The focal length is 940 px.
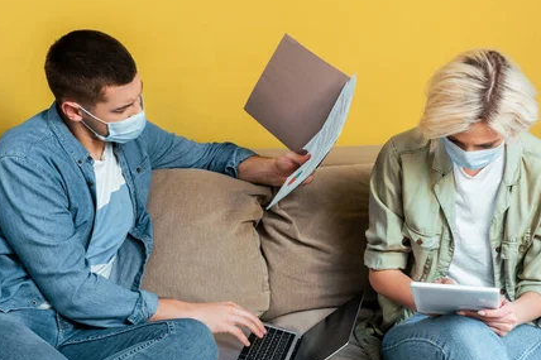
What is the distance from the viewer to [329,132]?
210cm

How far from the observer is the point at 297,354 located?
2286 millimetres

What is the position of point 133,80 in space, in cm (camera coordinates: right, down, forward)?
(-31, -23, 213)

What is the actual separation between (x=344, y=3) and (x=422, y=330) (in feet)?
3.67

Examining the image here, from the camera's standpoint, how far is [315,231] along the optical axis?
2.47 m

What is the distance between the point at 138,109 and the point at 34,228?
0.36 metres

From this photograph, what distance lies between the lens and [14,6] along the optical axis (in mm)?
2642

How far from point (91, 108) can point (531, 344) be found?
1118mm

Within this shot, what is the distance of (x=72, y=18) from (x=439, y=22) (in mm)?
1082

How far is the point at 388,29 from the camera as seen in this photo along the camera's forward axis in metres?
2.82

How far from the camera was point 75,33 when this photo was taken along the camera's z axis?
7.01 feet

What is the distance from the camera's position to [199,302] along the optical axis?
2355 millimetres

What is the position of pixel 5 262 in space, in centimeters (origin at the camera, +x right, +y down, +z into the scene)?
(-61, 19, 216)

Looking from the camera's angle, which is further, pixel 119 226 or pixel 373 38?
pixel 373 38

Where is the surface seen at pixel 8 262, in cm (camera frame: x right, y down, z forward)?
(-60, 19, 216)

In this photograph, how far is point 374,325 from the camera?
7.66 ft

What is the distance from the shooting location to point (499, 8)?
2.83 meters

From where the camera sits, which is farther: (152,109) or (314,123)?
(152,109)

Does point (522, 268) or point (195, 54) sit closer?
point (522, 268)

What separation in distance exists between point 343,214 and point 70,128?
0.75 meters

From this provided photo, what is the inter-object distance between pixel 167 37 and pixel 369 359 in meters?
1.10
